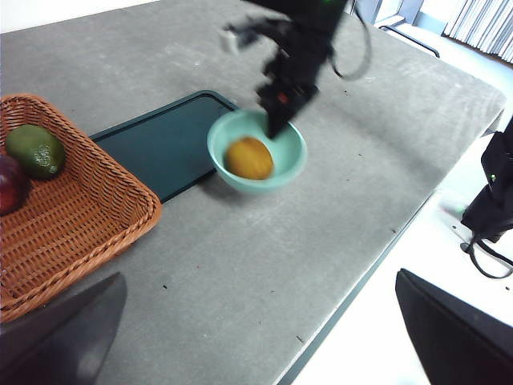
| required lateral move for the green fruit at pixel (40, 154) | left |
| the green fruit at pixel (40, 154) forward distance from tips along the approach axis | 31.8 cm |
| tool tip to the mint-green bowl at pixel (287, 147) along axis | 39.5 cm |
| the mint-green bowl left or right of hand | right |
